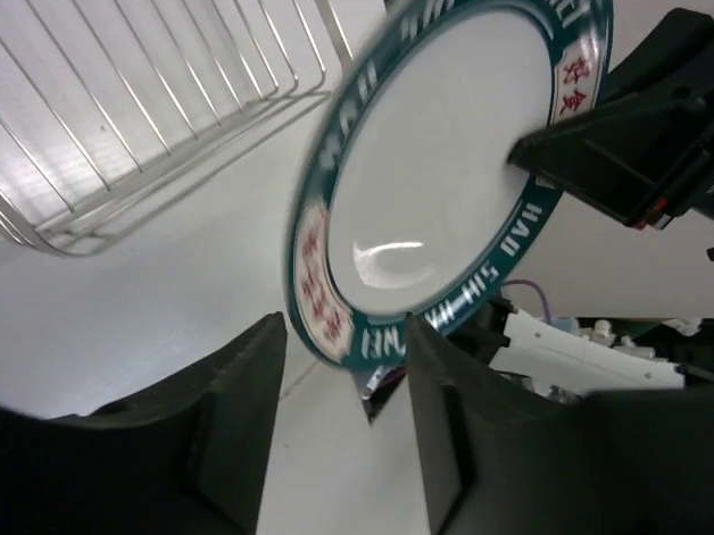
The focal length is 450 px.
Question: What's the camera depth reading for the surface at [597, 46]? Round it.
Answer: 0.18 m

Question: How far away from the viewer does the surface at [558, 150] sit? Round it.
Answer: 0.21 m

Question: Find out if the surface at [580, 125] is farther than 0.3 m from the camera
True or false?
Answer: false

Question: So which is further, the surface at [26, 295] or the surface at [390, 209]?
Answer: the surface at [26, 295]

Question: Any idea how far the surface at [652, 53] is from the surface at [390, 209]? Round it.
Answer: 0.17 m

